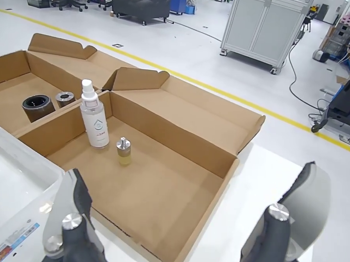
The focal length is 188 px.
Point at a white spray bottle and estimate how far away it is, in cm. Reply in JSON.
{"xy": [94, 118], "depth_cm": 34.1}
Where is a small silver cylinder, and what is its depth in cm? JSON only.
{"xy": [65, 99], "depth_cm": 41.0}
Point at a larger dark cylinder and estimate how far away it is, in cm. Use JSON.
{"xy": [35, 107], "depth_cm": 35.0}
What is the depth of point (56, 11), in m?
3.29
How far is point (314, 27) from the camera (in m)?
5.31
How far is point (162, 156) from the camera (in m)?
0.41
